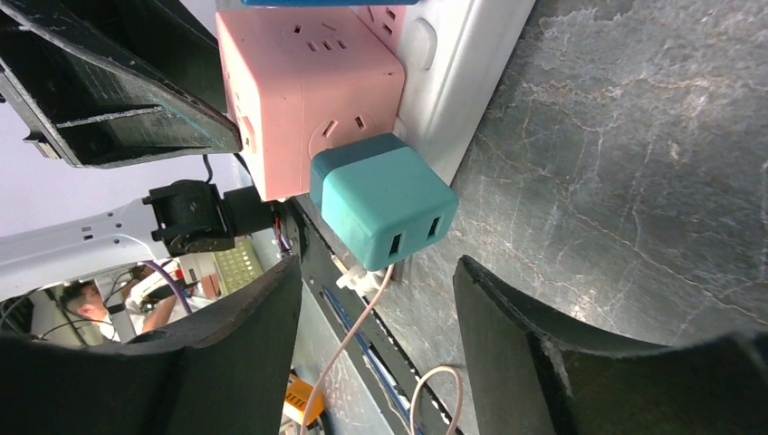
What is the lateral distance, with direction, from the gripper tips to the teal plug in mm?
Right 3 mm.
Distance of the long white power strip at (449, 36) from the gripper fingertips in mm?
83 mm.
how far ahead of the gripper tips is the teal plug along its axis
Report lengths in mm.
9 mm.
